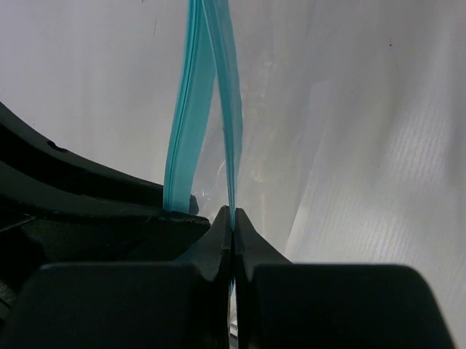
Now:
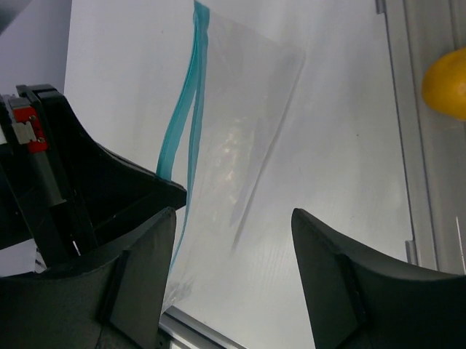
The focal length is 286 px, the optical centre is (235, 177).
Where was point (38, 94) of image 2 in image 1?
moved
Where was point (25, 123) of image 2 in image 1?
moved
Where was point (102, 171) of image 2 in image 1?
moved
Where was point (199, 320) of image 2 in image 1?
hidden
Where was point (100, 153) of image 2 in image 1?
moved
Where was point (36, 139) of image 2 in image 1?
moved
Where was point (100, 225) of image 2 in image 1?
moved
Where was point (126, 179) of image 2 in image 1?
moved
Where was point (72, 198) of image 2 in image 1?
moved
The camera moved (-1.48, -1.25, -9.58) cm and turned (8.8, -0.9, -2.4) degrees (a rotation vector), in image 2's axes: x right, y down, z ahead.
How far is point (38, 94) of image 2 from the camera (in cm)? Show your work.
Match in image 1: it moved, so can't triangulate
Estimated depth ≈ 13.1 cm
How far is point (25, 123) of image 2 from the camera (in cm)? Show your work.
Match in image 1: it moved, so can't triangulate
Estimated depth ≈ 12.2 cm
